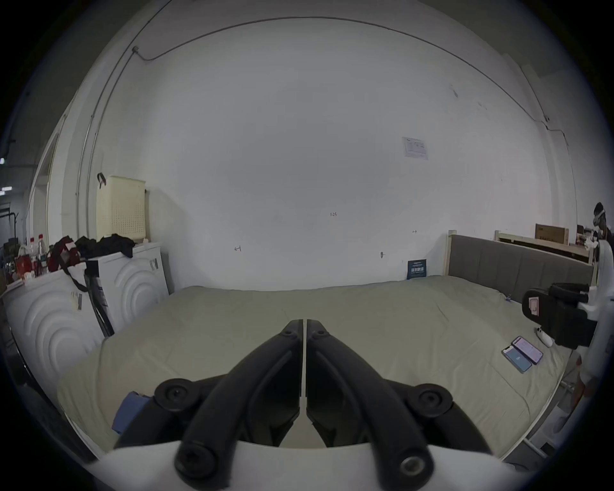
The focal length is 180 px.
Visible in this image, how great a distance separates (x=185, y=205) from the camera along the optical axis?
3.634 ft

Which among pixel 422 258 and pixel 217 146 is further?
pixel 422 258

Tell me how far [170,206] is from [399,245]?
1716mm

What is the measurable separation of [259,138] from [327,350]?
1.299m

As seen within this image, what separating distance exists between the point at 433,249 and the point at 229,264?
5.002 ft

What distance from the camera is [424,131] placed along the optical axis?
105.8cm

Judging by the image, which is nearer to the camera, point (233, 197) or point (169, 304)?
point (169, 304)

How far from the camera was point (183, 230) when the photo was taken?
1.132 metres

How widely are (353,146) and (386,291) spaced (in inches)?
37.68

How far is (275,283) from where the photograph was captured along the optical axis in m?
1.191

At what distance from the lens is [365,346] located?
1.765ft

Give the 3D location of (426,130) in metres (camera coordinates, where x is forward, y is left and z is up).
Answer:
(1.055, -0.952, 0.930)

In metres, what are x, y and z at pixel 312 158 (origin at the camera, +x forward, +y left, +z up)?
(1.091, -0.033, 0.570)

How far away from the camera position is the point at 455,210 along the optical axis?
114.9cm

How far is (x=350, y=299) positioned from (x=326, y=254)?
35.9cm

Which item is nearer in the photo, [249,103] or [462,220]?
[249,103]

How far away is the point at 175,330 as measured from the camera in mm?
590

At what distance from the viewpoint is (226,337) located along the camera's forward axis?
598mm

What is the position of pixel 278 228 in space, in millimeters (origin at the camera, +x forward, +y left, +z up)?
(1147, 186, 115)

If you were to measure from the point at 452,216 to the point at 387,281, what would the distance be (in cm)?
79.7

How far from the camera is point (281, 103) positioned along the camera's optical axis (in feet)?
3.348
